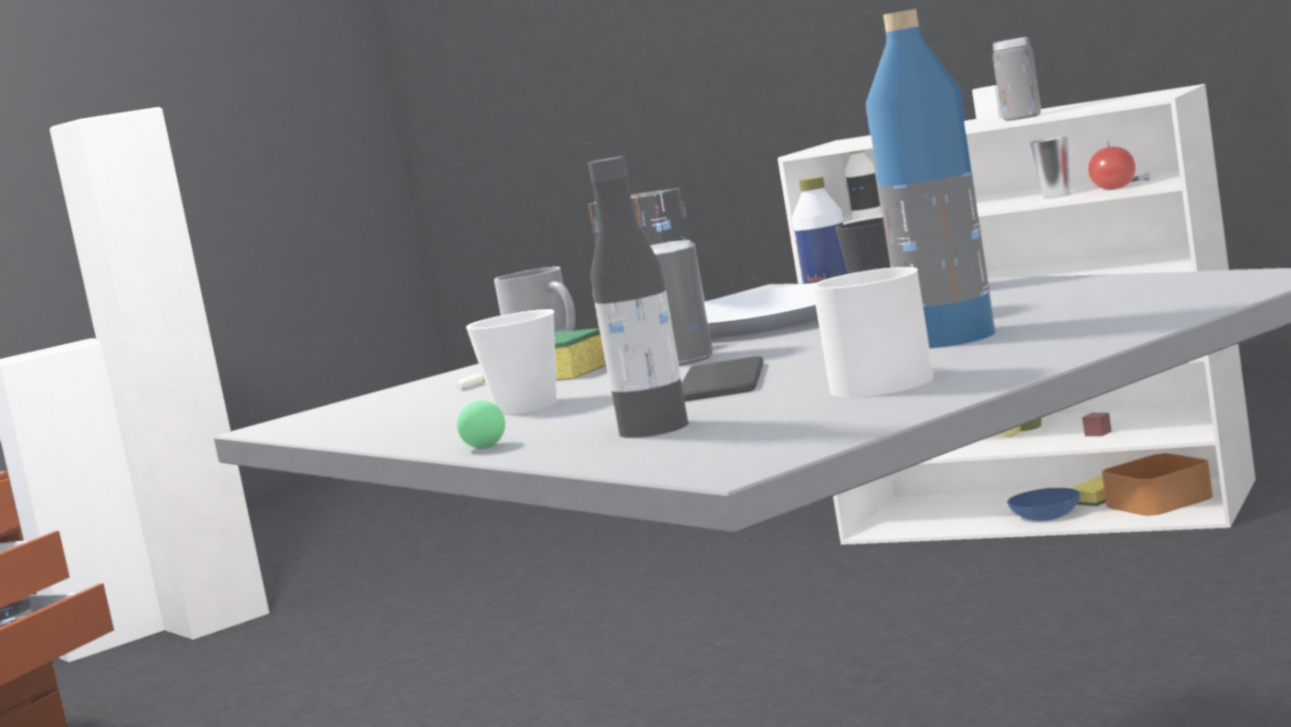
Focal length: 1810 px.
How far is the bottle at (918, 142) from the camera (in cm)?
167.0
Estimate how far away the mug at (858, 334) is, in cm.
152.9
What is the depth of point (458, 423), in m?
1.57
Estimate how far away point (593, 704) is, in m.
2.87
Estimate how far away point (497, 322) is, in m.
1.79
